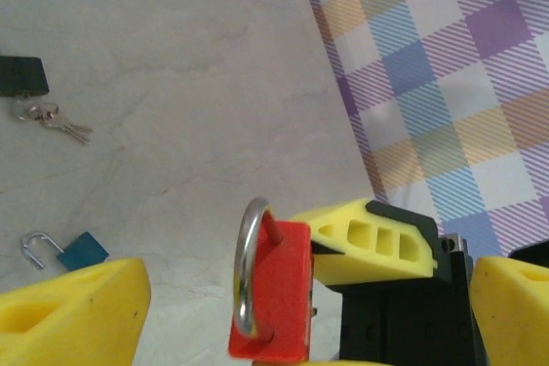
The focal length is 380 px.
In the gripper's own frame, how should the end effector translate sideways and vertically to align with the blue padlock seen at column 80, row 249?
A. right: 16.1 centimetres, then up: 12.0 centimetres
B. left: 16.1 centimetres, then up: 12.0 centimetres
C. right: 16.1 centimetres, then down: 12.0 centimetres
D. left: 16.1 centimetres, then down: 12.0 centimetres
D.
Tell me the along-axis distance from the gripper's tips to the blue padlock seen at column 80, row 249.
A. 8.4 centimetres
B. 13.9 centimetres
B.
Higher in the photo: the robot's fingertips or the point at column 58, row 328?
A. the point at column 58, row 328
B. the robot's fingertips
B.
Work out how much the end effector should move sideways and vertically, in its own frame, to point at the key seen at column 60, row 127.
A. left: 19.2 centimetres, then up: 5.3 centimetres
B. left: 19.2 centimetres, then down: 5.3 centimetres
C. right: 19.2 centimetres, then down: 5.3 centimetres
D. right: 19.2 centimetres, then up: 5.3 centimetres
B.
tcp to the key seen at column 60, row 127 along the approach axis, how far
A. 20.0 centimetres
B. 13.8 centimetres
A.
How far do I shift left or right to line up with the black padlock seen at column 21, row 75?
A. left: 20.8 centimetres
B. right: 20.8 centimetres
A.
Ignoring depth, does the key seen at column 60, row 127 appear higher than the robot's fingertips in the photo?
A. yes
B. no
A.
